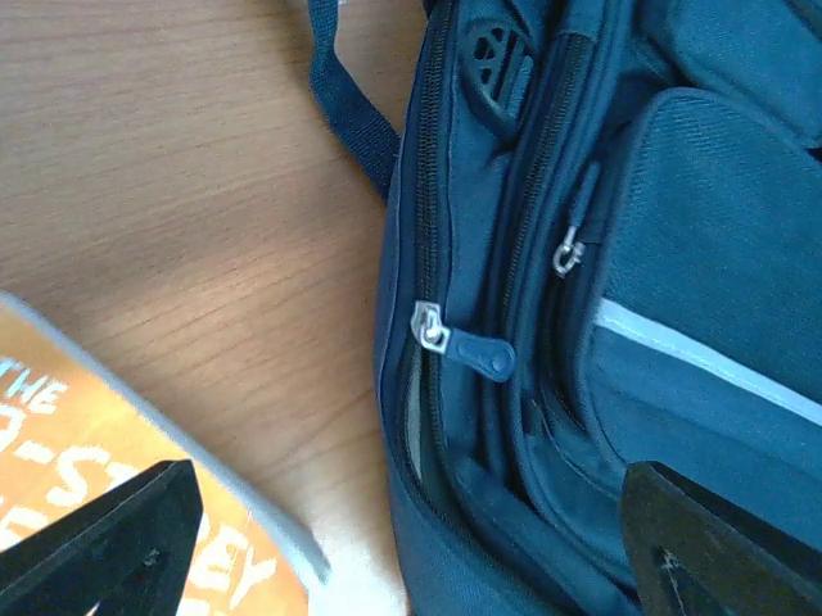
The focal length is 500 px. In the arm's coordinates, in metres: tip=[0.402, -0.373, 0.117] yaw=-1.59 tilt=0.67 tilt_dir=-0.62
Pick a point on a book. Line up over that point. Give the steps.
Book: pixel (78, 433)
Spot straight below the gripper: (300, 430)
Gap right in the image ~ -0.066 m
Gap up in the image ~ 0.005 m
Image right, in the arm's axes = (cos(yaw), sin(yaw)) = (cos(-1.59), sin(-1.59)) = (-0.019, -1.000)
Image up, in the arm's axes = (-sin(yaw), cos(yaw)) = (1.000, -0.019)
Move = gap right * image right + gap up * image up = -0.066 * (-0.019, -1.000) + 0.005 * (1.000, -0.019) = (0.006, 0.066) m
New position = tip + move = (0.402, -0.373) + (0.006, 0.066) = (0.408, -0.307) m
Distance to move = sqrt(0.006**2 + 0.066**2) = 0.066 m
Lined up before the move (within 0.02 m)? 0.066 >= 0.02, so no
